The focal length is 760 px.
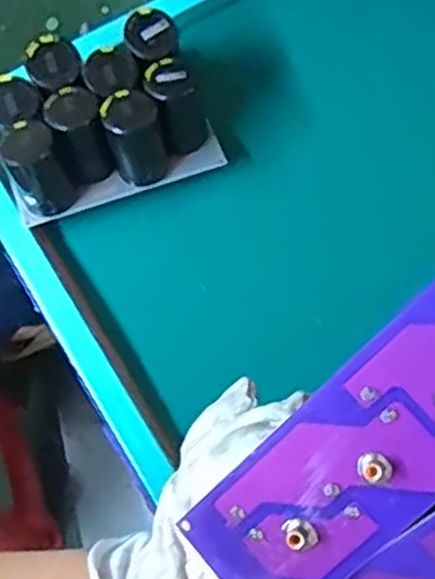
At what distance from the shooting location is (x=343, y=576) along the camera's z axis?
248 millimetres

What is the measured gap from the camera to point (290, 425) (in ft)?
0.846

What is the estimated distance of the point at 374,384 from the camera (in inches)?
9.78

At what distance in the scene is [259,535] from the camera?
25.9cm

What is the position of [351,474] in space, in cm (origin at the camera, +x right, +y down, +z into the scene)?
(4.6, 6.3, 24.9)

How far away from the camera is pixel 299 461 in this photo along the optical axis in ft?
0.839

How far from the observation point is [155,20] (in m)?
0.500

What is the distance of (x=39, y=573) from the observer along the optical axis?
353 mm

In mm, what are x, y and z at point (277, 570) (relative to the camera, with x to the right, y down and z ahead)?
(21, 98, 256)

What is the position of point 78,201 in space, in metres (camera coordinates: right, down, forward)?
(-0.089, -0.056, 0.510)

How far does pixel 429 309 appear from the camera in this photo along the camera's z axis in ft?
0.803

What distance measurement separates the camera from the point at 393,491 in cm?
24.4
